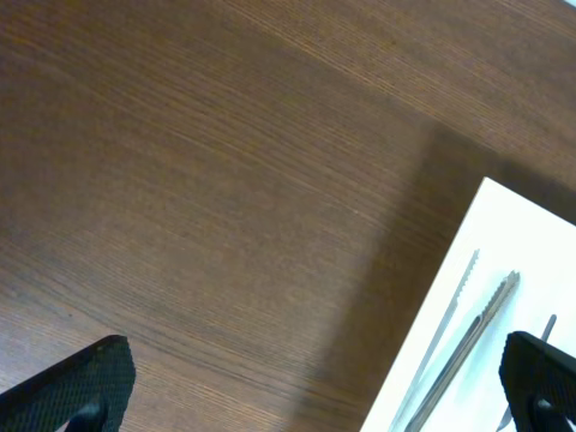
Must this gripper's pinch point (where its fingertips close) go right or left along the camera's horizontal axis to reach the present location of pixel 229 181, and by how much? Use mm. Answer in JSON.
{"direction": "left", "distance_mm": 53}

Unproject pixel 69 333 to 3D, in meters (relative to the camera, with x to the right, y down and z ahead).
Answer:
(-0.170, 0.092, 0.318)

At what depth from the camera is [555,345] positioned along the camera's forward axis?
324mm

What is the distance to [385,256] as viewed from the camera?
323mm

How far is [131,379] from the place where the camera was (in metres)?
0.100

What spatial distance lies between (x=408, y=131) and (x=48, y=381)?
30.6cm

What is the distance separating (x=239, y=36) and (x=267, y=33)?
22 mm

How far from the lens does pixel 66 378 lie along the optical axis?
76 mm

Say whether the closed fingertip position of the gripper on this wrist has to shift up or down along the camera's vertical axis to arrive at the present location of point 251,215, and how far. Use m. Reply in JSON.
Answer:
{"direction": "up", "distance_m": 0.034}

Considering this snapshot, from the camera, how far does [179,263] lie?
319mm

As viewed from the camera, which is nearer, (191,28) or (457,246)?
(457,246)

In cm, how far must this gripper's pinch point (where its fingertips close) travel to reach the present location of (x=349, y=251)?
23.2

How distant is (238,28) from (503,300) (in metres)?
0.315

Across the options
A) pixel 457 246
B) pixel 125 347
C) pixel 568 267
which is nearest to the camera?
pixel 125 347

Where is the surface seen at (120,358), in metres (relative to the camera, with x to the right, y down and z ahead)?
(-0.039, 0.033, 0.094)

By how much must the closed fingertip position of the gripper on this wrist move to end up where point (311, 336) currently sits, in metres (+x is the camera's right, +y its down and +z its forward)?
(0.013, 0.066, 0.228)

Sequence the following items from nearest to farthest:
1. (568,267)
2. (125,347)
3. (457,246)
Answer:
(125,347)
(457,246)
(568,267)

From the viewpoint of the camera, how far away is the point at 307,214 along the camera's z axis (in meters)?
0.321

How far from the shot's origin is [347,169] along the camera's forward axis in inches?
12.67

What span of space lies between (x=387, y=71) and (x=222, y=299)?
9.17 inches

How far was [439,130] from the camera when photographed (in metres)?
0.323

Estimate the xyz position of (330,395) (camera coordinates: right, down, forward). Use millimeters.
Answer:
(36, 151, 324)

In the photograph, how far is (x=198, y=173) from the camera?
12.56 inches

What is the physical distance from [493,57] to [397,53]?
0.086 metres

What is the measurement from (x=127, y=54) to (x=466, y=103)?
281mm
